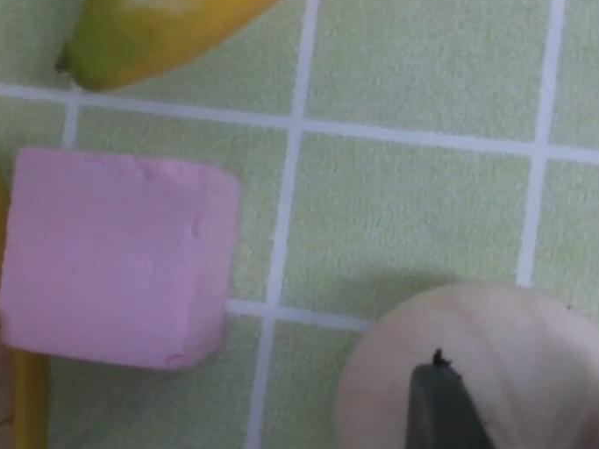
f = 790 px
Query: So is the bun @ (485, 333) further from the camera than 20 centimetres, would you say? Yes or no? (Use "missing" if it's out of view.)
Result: No
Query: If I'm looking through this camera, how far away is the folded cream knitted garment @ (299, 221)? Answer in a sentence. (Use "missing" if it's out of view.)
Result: missing
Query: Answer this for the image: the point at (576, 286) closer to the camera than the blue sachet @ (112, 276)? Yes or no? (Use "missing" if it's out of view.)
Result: missing
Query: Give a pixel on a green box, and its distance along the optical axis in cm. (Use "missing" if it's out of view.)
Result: missing
